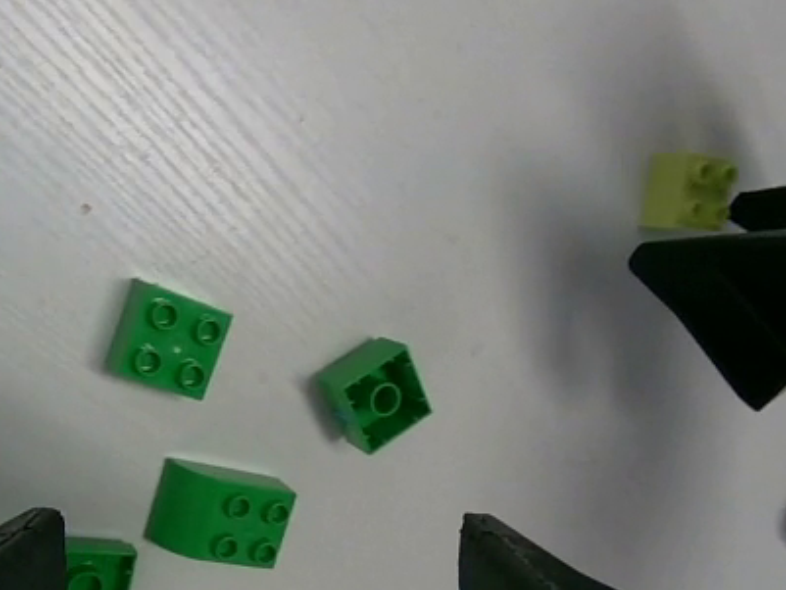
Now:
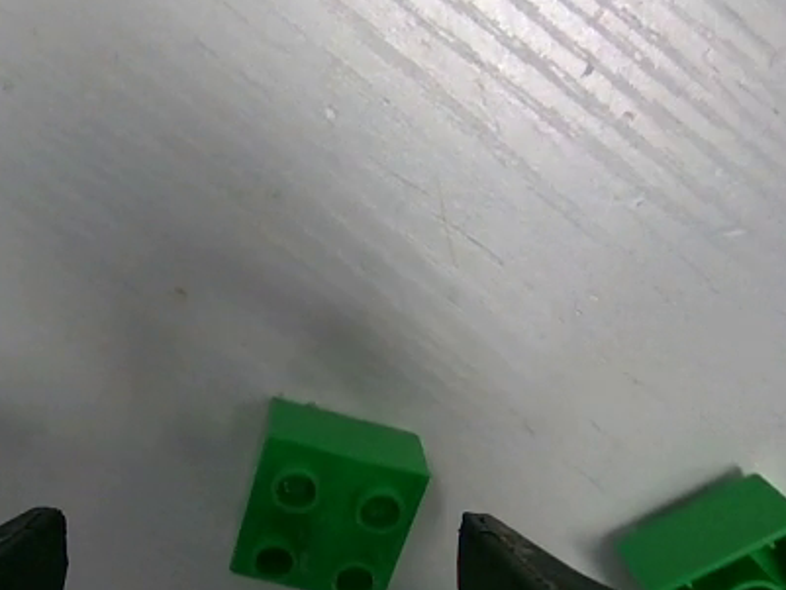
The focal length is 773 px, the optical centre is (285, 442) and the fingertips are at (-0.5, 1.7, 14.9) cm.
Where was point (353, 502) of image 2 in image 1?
[195, 324]
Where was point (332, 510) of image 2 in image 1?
[182, 329]
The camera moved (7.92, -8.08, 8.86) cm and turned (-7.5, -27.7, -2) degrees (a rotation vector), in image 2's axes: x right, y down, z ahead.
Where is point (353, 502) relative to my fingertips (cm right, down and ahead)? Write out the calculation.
In image 1: (195, 324)
Lens distortion: small
Without the rotation = (195, 324) rotated by (7.5, 27.7, 2) degrees = (593, 208)
Disparity in y = 208 - 502 = -294 px
Pixels from centre = 208 - 442 = -234 px
Depth = (focal length * move down - pixels from centre * move ahead) / disparity = (773 * (-8.08) - (-234) * 8.86) / (-294) = (-6245.84 - (-2073.24)) / (-294) = -4172.6 / (-294) = 14.2 cm
Right of the camera = (x - centre x) * depth / focal length = (353 - 285) * 14.2 / 773 = 1.2 cm
Down from the camera = (y - centre y) * depth / focal length = (502 - 442) * 14.2 / 773 = 1.1 cm
Offset = (right, down, depth) - fingertips = (1.2, 1.1, 14.2) - (-0.5, 1.7, 14.9) = (1.7, -0.6, -0.7) cm
Between the fingers? yes
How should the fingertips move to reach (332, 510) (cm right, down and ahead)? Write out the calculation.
In image 1: (182, 329)
Lens distortion: small
Without the rotation = (182, 329) rotated by (7.5, 27.7, 2) degrees = (578, 214)
Disparity in y = 214 - 510 = -296 px
Pixels from centre = 214 - 442 = -228 px
Depth = (focal length * move down - pixels from centre * move ahead) / disparity = (773 * (-8.08) - (-228) * 8.86) / (-296) = (-6245.84 - (-2020.08)) / (-296) = -4225.76 / (-296) = 14.3 cm
Right of the camera = (x - centre x) * depth / focal length = (332 - 285) * 14.3 / 773 = 0.9 cm
Down from the camera = (y - centre y) * depth / focal length = (510 - 442) * 14.3 / 773 = 1.3 cm
Offset = (right, down, depth) - fingertips = (0.9, 1.3, 14.3) - (-0.5, 1.7, 14.9) = (1.4, -0.4, -0.6) cm
Between the fingers? yes
